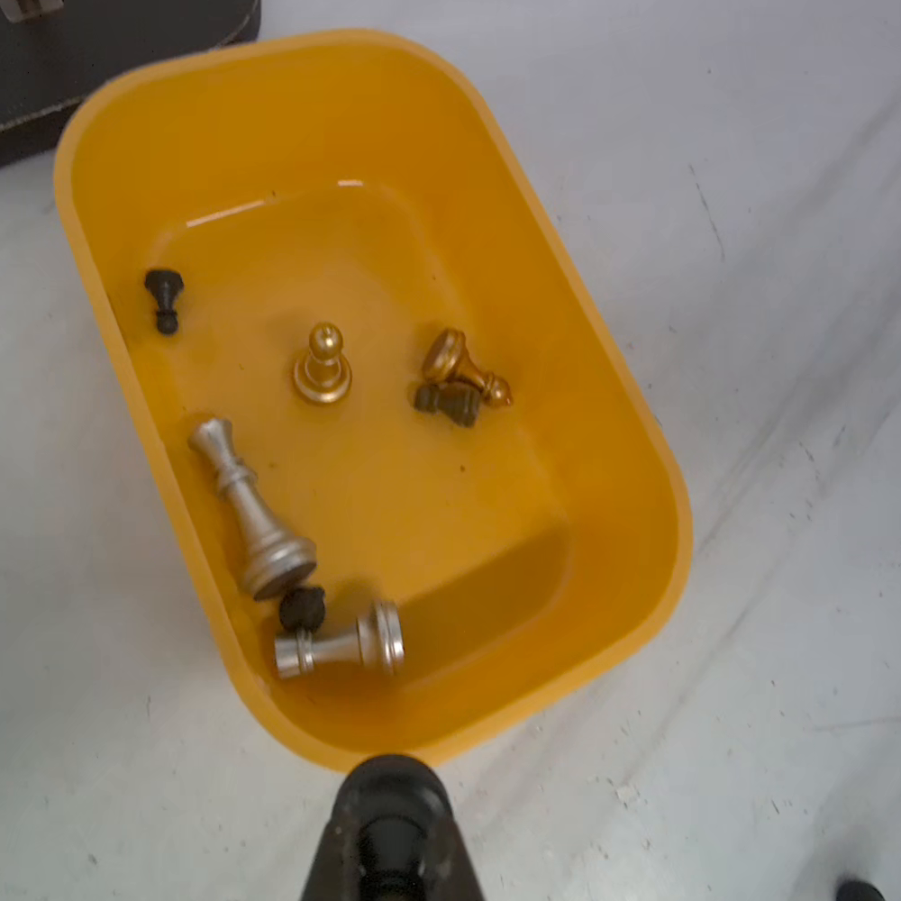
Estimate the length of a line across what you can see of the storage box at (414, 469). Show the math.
Actual size ≈ 24.1 cm
Edges: (251, 45), (513, 726)
Size in pixels = √((513 − 251)² + (726 − 45)²) = 730 px
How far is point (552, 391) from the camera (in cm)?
24.9
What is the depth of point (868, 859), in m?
0.255
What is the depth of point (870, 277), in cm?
33.7
